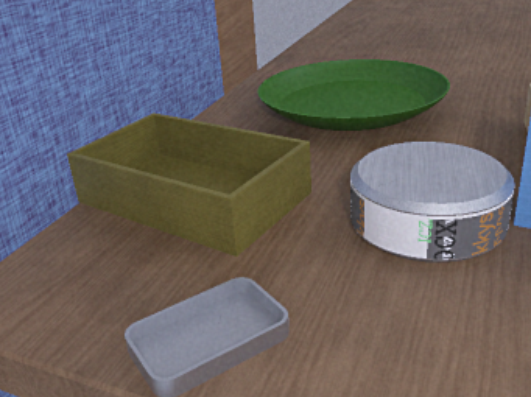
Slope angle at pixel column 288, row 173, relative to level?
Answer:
90 deg.
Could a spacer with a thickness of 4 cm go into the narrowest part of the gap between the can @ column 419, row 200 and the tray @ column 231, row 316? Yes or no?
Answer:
Yes.
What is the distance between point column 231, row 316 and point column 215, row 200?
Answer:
7 cm.
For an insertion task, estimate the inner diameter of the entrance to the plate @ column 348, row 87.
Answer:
16 cm.
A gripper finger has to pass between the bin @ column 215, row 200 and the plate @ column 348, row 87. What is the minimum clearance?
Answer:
8 cm.
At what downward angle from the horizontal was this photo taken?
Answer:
29 deg.
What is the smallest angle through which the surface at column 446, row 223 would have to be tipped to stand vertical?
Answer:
1 deg.
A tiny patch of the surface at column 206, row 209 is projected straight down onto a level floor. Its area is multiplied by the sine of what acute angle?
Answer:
0 deg.
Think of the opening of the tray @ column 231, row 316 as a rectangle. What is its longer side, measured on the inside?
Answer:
6 cm.
